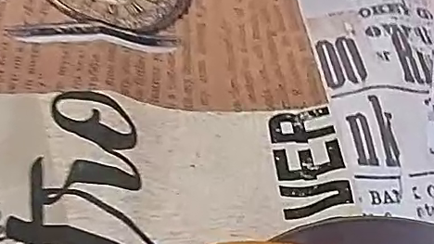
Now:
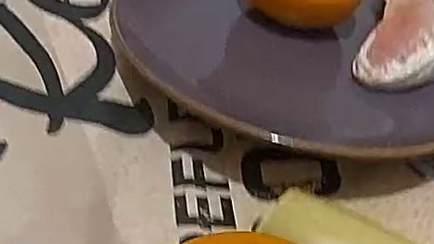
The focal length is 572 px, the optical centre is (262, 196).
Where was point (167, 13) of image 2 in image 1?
out of view
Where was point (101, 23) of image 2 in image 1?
out of view
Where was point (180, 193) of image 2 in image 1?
out of view
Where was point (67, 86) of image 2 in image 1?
out of view
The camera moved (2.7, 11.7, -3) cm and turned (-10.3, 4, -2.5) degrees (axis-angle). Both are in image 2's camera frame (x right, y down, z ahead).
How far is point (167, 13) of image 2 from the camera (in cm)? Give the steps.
Same point in image 1: out of view, so can't triangulate
Estimated depth ≈ 26.5 cm
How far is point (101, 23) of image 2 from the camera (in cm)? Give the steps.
Same point in image 1: out of view, so can't triangulate
Estimated depth ≈ 27.5 cm
